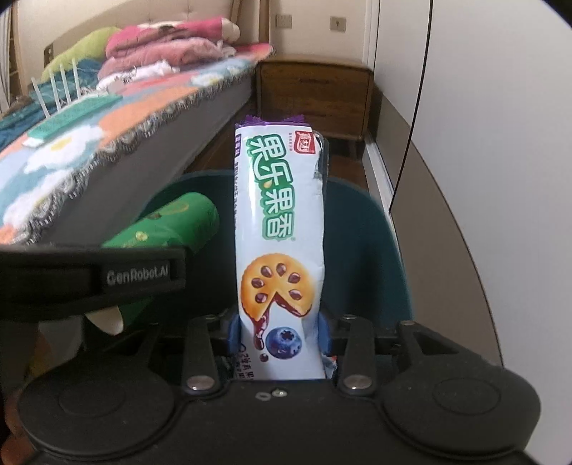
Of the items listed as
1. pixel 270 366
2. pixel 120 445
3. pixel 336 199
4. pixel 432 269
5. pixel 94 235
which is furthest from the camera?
pixel 432 269

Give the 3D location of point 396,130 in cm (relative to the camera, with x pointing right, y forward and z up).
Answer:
(38.4, 75.2, 36.8)

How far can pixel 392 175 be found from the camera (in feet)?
2.550

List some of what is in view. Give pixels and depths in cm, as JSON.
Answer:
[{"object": "biscuit packet", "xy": [281, 250], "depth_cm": 12.3}]

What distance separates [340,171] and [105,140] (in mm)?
964

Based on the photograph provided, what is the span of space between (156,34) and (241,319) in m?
0.969

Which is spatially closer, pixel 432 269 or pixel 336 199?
pixel 336 199

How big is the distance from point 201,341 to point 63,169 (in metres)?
0.359

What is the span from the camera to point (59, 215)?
0.244 metres

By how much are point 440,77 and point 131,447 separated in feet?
2.064

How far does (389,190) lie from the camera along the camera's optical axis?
81.7 centimetres

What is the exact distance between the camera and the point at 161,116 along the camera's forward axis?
1.414ft

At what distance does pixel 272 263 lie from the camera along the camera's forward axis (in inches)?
4.78

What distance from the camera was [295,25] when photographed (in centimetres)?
103.3

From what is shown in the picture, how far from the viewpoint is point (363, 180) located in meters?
1.055

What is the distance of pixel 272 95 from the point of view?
101.0 centimetres

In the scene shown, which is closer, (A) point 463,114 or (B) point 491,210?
(B) point 491,210

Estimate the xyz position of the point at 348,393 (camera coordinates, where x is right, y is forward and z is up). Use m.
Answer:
(0.016, 0.054, -0.035)
